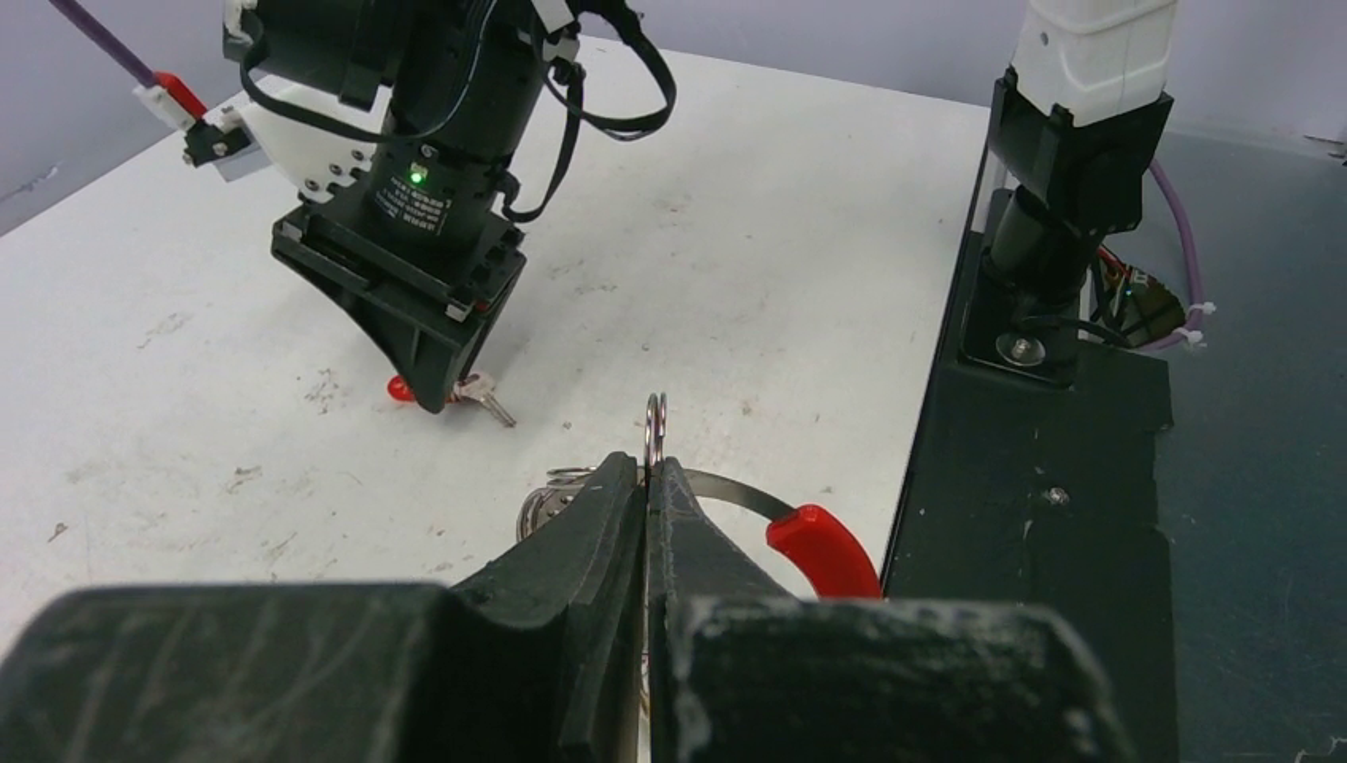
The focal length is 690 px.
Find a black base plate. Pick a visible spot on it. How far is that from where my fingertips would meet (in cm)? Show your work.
Where the fingertips would meet: pixel (646, 468), depth ≈ 14.9 cm
Black base plate: pixel (1003, 539), depth ≈ 36.2 cm
Ahead = object depth - fingertip depth = 36.2 - 14.9 = 21.3 cm
Right of the fingertips ≈ 18.2 cm
Down from the fingertips ≈ 6.2 cm
Straight-line distance = sqrt(ahead^2 + right^2 + down^2) = sqrt(21.3^2 + 18.2^2 + 6.2^2) = 28.7 cm
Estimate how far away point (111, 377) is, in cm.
44.2
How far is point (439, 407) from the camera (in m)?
0.39
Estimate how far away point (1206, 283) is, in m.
0.49
